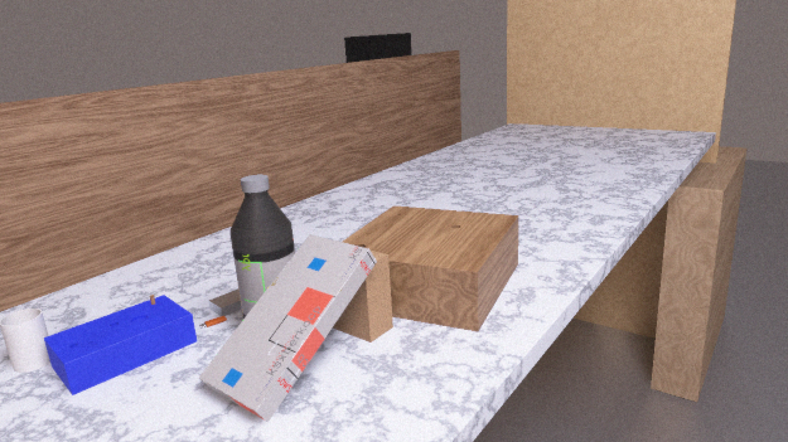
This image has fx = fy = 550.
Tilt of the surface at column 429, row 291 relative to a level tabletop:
90 degrees
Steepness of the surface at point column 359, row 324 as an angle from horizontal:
90 degrees
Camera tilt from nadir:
71 degrees
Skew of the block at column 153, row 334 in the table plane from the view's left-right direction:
45 degrees
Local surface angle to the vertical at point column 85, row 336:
90 degrees
